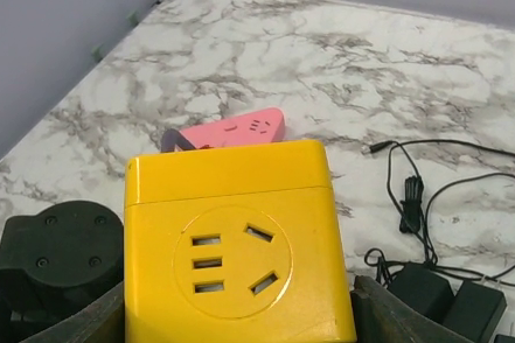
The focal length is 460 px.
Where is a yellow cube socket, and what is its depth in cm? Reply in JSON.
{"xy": [235, 265], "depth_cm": 11.8}
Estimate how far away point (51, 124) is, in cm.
73.1
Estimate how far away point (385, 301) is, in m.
0.114
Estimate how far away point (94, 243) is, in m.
0.250
